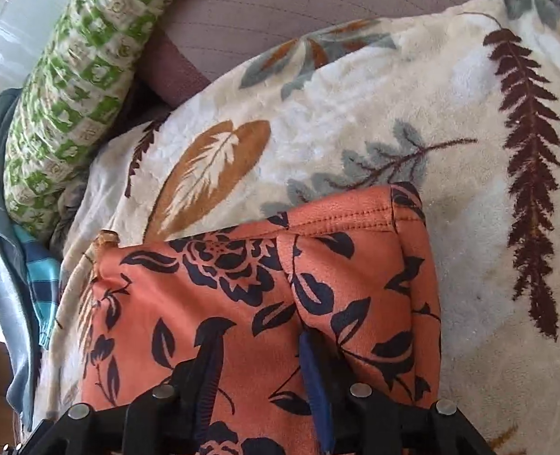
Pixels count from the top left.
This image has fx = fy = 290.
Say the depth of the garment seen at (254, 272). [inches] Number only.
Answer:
5.3
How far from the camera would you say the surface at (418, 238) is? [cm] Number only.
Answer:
10.8
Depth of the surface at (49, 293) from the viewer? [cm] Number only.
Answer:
33.9
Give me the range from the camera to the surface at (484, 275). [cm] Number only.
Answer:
11.8
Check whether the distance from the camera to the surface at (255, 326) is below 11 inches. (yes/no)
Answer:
yes
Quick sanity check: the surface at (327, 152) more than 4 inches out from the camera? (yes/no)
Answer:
yes
